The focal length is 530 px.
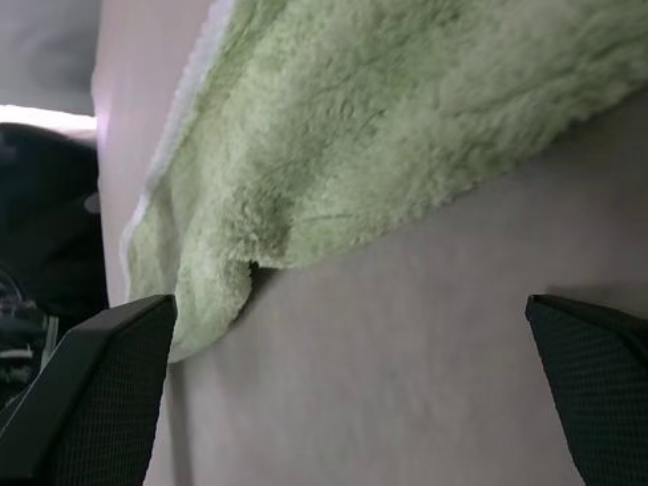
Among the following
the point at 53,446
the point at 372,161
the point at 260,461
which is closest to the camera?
the point at 53,446

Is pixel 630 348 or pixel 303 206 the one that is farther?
pixel 303 206

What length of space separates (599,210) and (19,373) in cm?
31.1

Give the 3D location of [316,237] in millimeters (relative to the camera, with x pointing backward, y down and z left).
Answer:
(-144, -2, 2)

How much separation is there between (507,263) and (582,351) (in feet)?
0.077

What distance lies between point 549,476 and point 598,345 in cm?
3.1

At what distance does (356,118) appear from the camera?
118mm

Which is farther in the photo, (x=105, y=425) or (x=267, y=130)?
(x=267, y=130)

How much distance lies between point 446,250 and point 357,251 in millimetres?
30

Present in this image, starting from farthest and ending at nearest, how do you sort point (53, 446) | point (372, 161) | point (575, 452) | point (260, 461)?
point (260, 461)
point (372, 161)
point (575, 452)
point (53, 446)

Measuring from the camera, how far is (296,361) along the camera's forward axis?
0.167m

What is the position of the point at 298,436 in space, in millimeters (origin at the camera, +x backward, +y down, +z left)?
(-167, 62, 8)

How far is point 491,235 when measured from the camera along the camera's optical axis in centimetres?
10.3

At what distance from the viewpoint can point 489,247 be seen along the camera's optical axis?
0.103m

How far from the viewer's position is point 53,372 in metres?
0.065

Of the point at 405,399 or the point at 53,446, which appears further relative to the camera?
the point at 405,399

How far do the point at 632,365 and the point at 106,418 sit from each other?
0.230 ft

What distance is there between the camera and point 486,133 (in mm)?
96

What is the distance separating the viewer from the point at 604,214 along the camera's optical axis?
0.281 ft

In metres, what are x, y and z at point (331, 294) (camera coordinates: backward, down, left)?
(-0.148, 0.014, -0.002)

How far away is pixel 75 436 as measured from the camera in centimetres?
5.8

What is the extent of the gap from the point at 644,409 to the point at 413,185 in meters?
0.059

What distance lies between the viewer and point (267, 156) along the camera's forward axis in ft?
0.466
